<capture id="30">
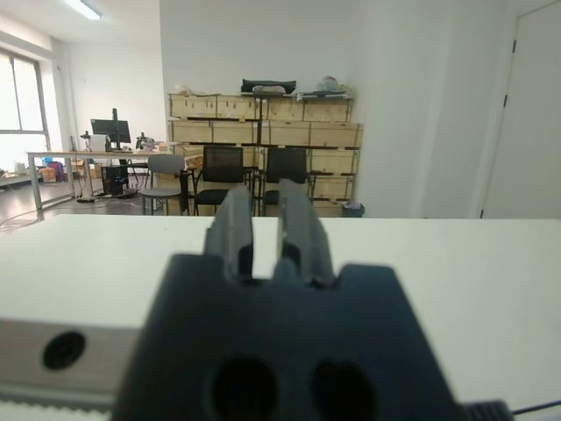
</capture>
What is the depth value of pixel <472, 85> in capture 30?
around 2.02 m
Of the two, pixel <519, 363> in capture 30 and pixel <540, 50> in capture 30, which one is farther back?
pixel <540, 50> in capture 30
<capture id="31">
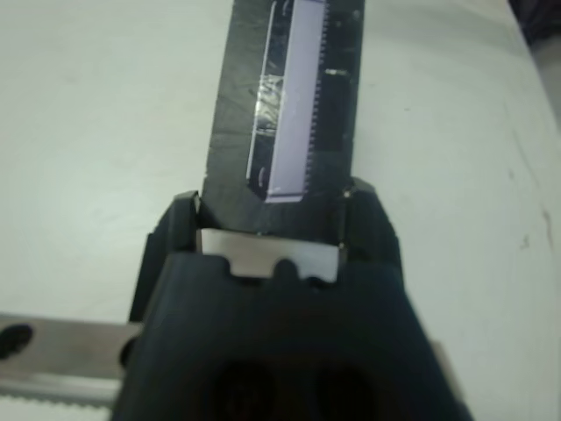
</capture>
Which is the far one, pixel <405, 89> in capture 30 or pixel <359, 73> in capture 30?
pixel <359, 73> in capture 30
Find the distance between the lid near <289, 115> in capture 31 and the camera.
around 0.11 m
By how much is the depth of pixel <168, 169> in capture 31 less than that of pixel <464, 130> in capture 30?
1.94 m
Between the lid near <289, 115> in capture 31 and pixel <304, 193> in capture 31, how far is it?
around 0.03 m
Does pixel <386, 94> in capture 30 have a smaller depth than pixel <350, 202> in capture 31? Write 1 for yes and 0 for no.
0
